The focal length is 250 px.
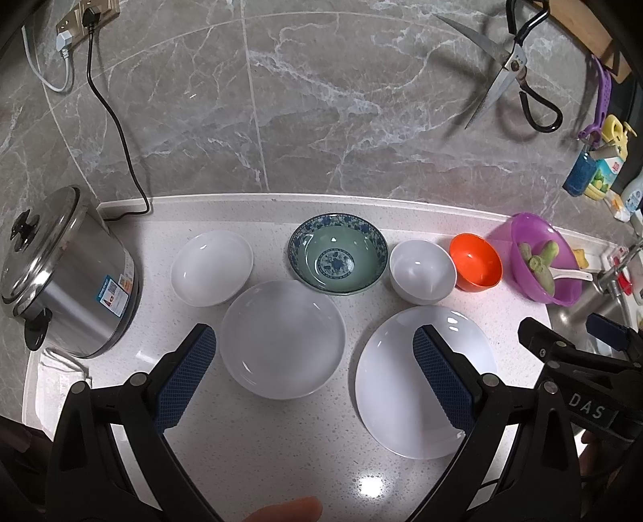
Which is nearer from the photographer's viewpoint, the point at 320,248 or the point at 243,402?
the point at 243,402

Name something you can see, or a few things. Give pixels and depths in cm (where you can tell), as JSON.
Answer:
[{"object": "small white plate", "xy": [211, 267], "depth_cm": 42.2}, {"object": "orange bowl", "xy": [476, 261], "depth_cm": 40.9}, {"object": "blue-patterned green bowl", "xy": [338, 253], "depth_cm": 41.3}, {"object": "large white plate", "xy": [418, 386], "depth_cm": 29.7}, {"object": "white bowl", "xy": [422, 271], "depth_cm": 41.3}, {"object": "steel rice cooker", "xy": [60, 277]}]

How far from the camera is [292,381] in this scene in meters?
0.307

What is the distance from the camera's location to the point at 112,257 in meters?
0.267

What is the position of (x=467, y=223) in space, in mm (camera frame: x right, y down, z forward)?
(275, -72, 399)

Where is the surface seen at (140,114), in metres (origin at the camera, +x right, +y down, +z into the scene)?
(-0.279, -0.229, 0.256)

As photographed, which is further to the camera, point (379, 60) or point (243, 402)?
point (243, 402)

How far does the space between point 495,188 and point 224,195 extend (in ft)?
1.542

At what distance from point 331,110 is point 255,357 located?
354 millimetres

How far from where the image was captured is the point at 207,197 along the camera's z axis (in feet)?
1.298

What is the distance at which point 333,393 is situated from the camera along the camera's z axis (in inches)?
11.72

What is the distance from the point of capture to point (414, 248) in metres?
0.407

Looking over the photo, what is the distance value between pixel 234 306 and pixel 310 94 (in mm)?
326

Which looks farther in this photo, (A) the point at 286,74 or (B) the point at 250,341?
(B) the point at 250,341

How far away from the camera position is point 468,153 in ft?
0.973

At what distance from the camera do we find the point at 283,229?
442 millimetres

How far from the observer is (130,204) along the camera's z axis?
0.405 m

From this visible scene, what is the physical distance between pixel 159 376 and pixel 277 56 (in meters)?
0.322
